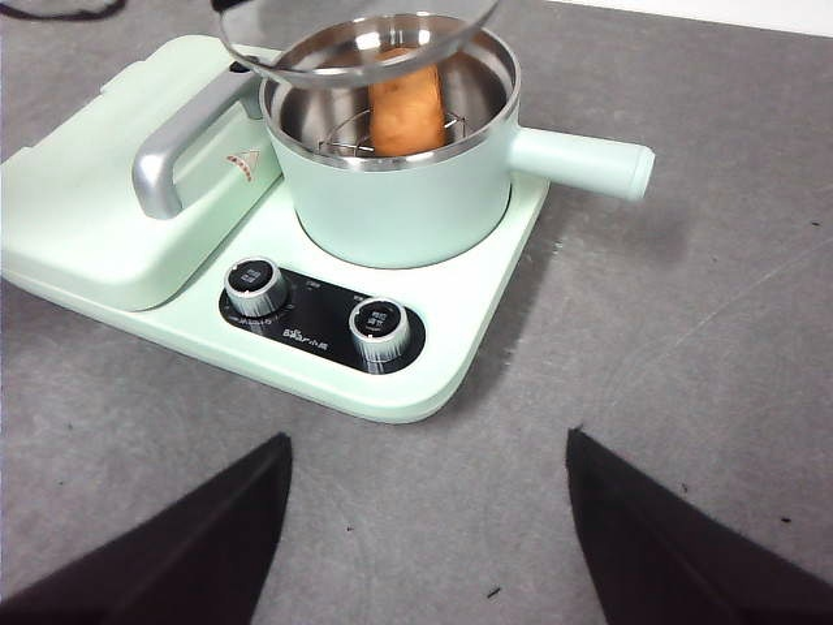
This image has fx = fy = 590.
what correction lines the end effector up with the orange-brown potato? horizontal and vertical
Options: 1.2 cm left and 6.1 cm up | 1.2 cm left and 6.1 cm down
1.2 cm left and 6.1 cm up
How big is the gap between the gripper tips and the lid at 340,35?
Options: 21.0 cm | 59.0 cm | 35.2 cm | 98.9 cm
35.2 cm
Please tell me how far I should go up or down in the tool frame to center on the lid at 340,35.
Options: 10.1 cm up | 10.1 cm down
10.1 cm up
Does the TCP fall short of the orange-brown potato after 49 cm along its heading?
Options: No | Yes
No
